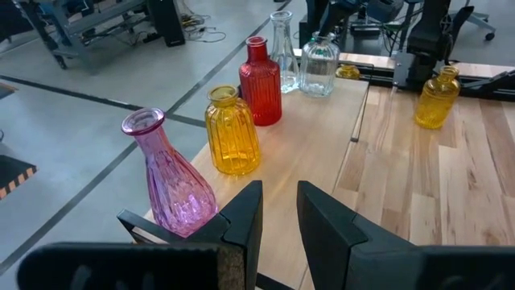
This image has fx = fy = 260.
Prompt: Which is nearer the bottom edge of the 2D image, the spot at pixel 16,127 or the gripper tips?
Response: The gripper tips

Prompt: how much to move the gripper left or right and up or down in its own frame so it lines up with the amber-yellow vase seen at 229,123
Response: Left 44 millimeters, down 20 millimeters

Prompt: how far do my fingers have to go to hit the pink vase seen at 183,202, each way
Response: Left 84 millimeters, down 80 millimeters, forward 121 millimeters

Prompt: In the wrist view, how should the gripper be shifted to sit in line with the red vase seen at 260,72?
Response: Left 10 millimeters, up 31 millimeters

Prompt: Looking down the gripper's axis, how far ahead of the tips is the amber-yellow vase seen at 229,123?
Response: 192 millimeters

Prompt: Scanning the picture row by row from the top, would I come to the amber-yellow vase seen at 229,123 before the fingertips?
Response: Yes

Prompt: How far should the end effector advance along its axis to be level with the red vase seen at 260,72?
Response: 274 millimeters

